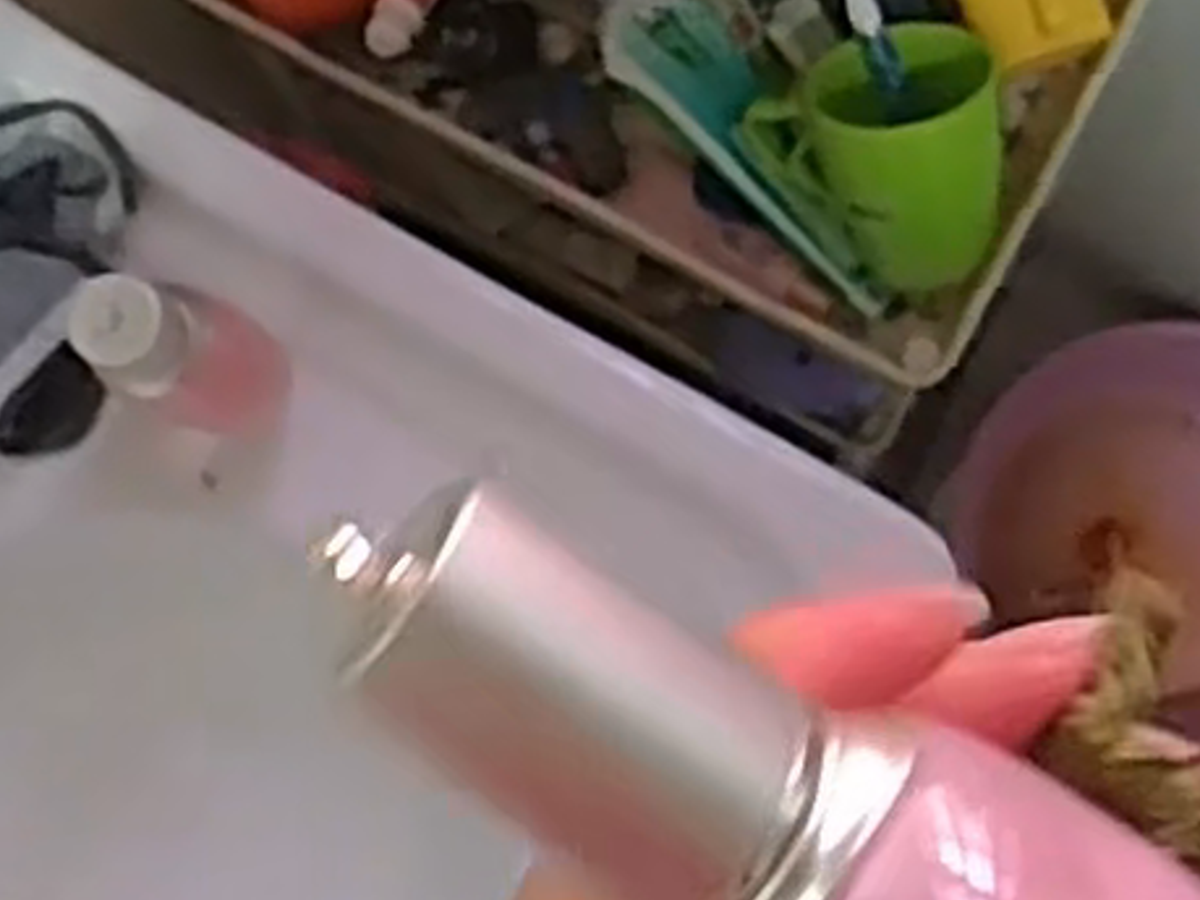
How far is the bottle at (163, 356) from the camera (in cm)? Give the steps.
Opposite edges: (69, 302), (285, 403)
Physical size ≈ 8.1 cm
Size in pixels = √((285 − 69)² + (403 − 302)²) = 238 px
Focal length ≈ 1940 px
Distance = focal length × physical size / size in pixels = 1940 × 8.1 / 238 = 66.0 cm
